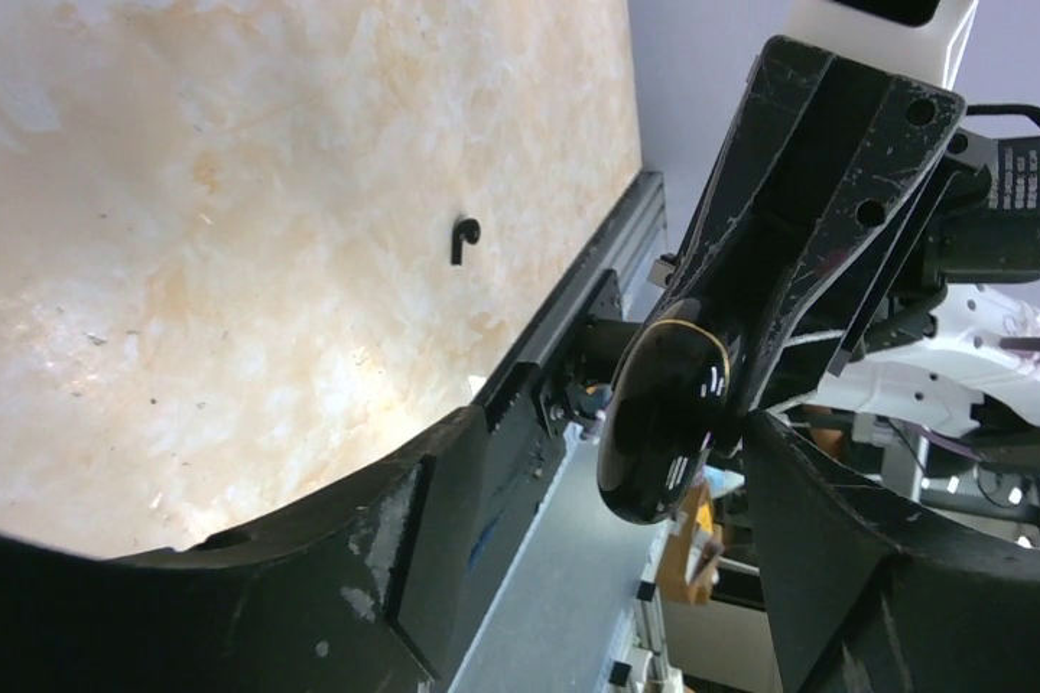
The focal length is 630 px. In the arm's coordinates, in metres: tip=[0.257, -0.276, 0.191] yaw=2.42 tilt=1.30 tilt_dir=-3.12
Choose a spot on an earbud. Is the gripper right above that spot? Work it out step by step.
Earbud: pixel (685, 354)
Spot straight below the gripper: (118, 372)
Offset right in the image ~ -0.007 m (measured in the arm's xy plane; from this camera angle, the point appears right of the landing spot)
Offset up in the image ~ 0.020 m
Image right, in the arm's axes = (cos(yaw), sin(yaw)) = (cos(2.42), sin(2.42)) = (-0.751, 0.661)
Image up, in the arm's axes = (-sin(yaw), cos(yaw)) = (-0.661, -0.751)
Move = offset right * image right + offset up * image up = -0.007 * (-0.751, 0.661) + 0.020 * (-0.661, -0.751) = (-0.008, -0.020) m
New position = tip + move = (0.257, -0.276) + (-0.008, -0.020) = (0.249, -0.296) m
Length of the move = sqrt((-0.008)**2 + (-0.020)**2) = 0.022 m
Lined up (within 0.02 m)? 0.022 >= 0.02, so no
